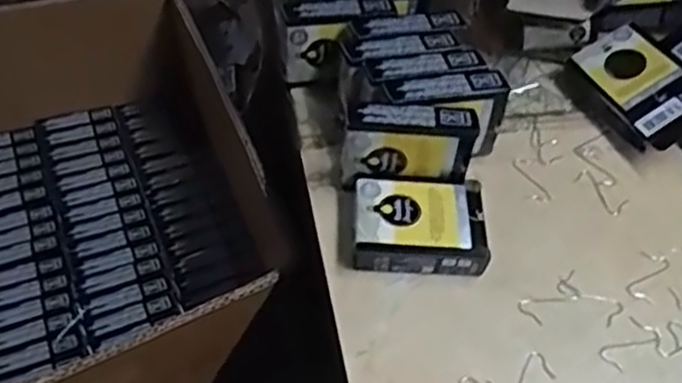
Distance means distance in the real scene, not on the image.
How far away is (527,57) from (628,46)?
2.70 inches

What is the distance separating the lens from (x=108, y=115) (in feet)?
2.319

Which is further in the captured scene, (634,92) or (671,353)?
(634,92)

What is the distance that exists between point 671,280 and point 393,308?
0.158 metres

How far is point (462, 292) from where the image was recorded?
0.393m

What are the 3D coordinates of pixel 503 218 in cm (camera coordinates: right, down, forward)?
(9.4, 1.6, 41.7)

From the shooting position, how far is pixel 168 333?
42.0cm

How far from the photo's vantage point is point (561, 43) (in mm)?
509

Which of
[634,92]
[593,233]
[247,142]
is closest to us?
[593,233]

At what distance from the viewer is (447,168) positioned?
416mm

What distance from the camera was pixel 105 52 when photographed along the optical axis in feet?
2.370

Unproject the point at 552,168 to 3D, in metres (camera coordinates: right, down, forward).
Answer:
(0.134, -0.015, 0.459)

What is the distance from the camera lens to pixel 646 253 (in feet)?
1.364

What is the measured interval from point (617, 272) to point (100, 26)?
505mm

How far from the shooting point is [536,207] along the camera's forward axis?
0.432 meters

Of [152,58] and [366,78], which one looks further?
[152,58]

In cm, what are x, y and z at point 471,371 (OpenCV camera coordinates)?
(6.5, 8.9, 36.0)

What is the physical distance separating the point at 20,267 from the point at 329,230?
1.030 ft

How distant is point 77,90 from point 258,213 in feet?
0.990

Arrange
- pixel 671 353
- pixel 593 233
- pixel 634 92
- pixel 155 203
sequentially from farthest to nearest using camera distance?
pixel 155 203 → pixel 634 92 → pixel 593 233 → pixel 671 353

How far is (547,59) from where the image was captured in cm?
52.0

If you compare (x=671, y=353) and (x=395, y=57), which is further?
(x=395, y=57)

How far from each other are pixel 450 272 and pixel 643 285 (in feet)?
0.358
